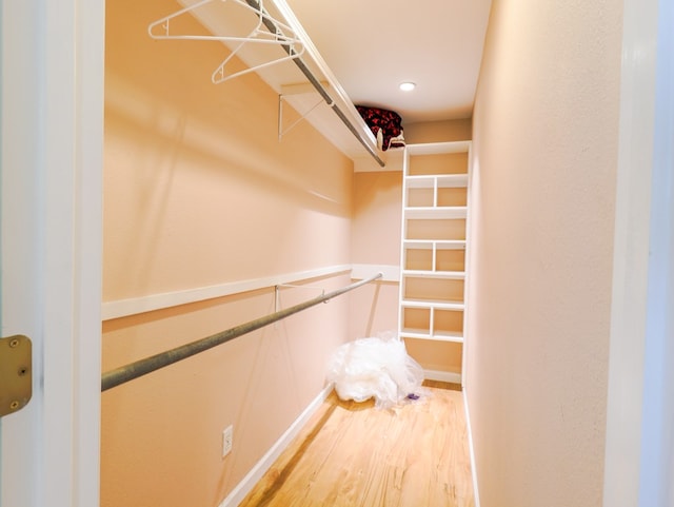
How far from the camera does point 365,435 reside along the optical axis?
2.31m

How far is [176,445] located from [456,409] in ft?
7.18

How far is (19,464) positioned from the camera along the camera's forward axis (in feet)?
1.37

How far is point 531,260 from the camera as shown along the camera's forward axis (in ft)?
2.58

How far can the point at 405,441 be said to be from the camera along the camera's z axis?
2.26 meters

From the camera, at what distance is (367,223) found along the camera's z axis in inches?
139

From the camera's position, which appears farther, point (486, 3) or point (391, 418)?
point (391, 418)

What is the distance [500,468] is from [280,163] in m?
1.74

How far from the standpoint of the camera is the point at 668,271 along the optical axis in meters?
0.29

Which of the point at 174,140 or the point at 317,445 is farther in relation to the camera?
the point at 317,445

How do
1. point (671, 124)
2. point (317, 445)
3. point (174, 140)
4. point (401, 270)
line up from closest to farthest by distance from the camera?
point (671, 124) < point (174, 140) < point (317, 445) < point (401, 270)

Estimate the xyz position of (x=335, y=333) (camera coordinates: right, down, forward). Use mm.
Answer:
(-14, 729, 3092)

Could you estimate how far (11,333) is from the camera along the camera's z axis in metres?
0.41

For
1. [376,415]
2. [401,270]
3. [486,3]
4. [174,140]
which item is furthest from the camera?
[401,270]

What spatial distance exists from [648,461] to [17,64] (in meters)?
0.77

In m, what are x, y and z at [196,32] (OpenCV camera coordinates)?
(-0.54, -0.85, 1.30)

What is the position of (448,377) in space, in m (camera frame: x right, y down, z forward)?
(1.08, 1.21, 3.31)

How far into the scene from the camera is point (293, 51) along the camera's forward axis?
140cm

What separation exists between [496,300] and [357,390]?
5.95 feet

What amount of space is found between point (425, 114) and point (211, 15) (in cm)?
233

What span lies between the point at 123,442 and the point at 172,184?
86 cm

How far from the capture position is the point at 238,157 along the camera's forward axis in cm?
159

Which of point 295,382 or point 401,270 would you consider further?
point 401,270
